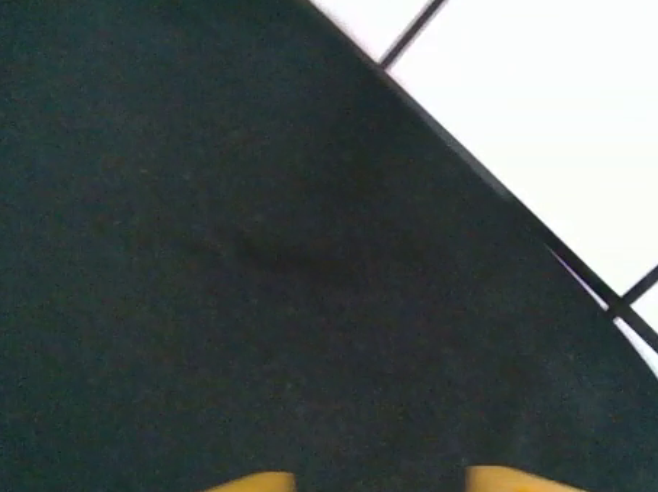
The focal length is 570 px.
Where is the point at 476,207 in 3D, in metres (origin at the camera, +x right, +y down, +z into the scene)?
(0.043, -0.011, 0.167)

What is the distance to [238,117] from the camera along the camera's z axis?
204 millimetres

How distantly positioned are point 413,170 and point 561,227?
0.047m

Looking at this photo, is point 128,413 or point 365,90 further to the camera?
point 128,413

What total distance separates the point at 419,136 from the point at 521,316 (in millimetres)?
62

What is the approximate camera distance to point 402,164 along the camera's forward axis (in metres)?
0.177

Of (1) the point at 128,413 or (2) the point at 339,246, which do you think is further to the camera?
(1) the point at 128,413

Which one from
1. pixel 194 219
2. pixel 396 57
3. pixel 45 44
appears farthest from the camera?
pixel 45 44

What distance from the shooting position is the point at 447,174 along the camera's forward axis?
0.171 m

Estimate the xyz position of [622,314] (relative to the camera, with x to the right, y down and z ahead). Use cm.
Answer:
(8.0, 1.9, 14.9)

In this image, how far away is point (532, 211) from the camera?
161 mm

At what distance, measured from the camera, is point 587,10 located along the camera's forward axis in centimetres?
15.7

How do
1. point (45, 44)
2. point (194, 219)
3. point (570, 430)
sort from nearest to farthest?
point (570, 430)
point (194, 219)
point (45, 44)

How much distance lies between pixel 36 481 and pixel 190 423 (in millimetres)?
85

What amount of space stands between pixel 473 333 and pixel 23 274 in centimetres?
18.9

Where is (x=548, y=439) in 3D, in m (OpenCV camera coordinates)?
(0.061, 0.054, 0.152)

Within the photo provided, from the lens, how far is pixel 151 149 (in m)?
0.219

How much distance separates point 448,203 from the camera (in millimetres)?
170

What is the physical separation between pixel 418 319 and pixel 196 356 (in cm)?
8.5

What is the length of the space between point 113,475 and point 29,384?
2.19 inches

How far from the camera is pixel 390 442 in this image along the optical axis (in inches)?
6.79

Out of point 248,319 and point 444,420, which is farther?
point 248,319

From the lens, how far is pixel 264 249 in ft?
0.646
